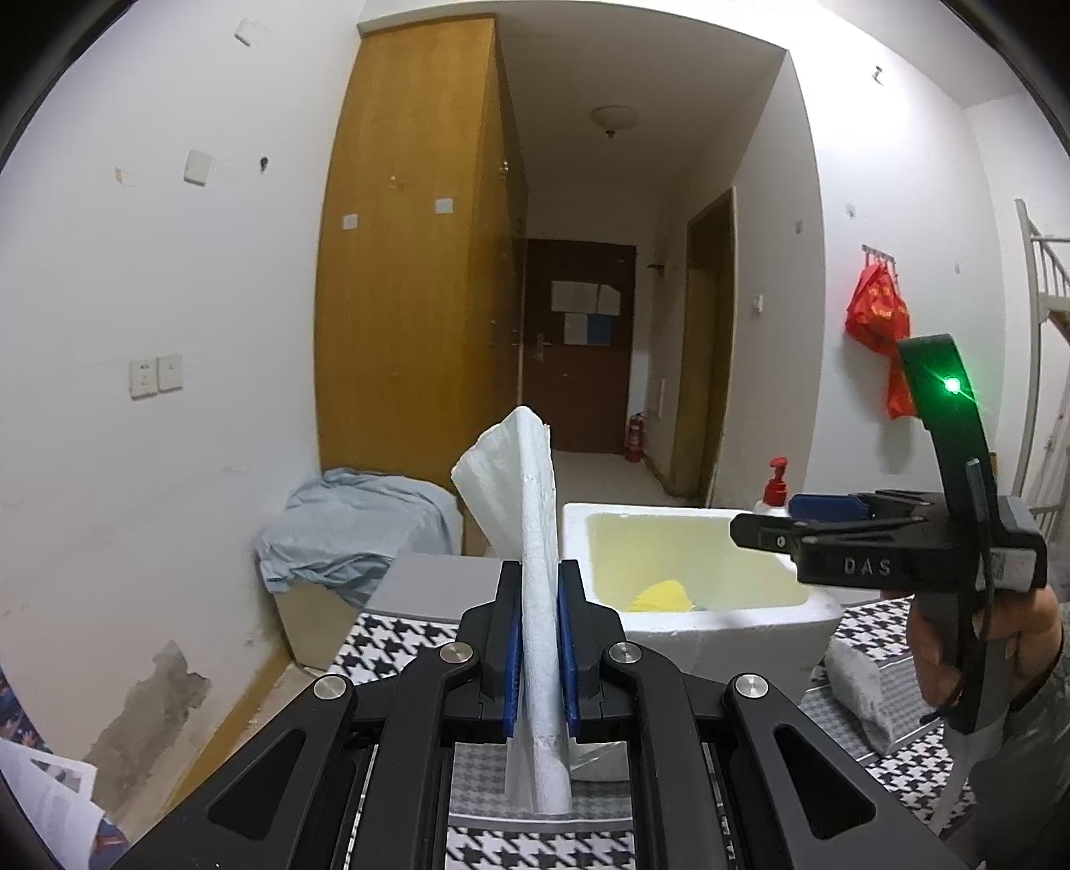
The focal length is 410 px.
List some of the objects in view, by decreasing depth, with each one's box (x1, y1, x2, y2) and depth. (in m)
1. brown door: [523, 240, 636, 453]; 3.785 m
2. fire extinguisher: [625, 414, 645, 462]; 3.770 m
3. white paper sheet: [564, 313, 588, 345]; 3.687 m
4. white paper sheet: [551, 281, 599, 313]; 3.607 m
5. white paper sheet: [597, 284, 621, 317]; 3.607 m
6. brown door: [668, 190, 736, 503]; 2.503 m
7. wooden wardrobe: [315, 17, 527, 485]; 1.293 m
8. yellow sponge: [627, 580, 693, 612]; 0.308 m
9. white foam box: [562, 503, 843, 703]; 0.196 m

